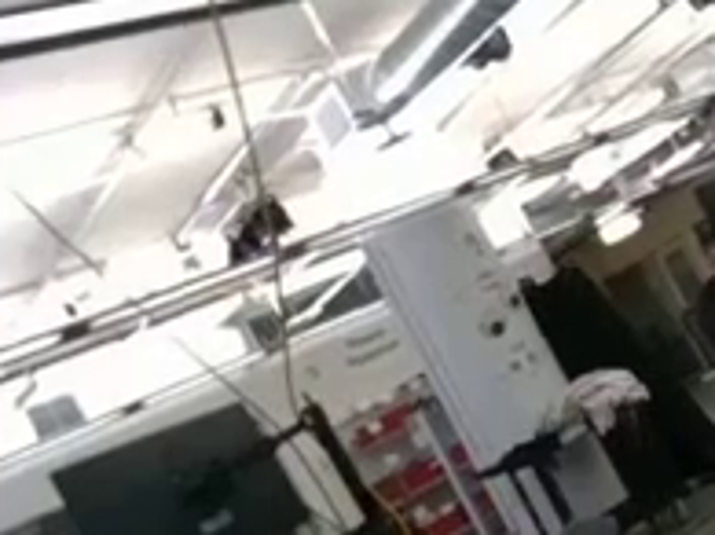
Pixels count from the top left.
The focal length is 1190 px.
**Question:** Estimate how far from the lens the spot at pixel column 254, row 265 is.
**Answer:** ~510.5 centimetres

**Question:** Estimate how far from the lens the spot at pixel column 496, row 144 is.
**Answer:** ~519.2 centimetres

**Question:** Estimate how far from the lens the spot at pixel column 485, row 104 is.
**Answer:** ~518.1 centimetres

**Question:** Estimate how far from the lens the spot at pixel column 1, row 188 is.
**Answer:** ~508.8 centimetres

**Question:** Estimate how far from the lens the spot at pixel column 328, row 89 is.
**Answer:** ~531.3 centimetres

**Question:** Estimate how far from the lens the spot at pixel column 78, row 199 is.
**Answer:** ~514.7 centimetres

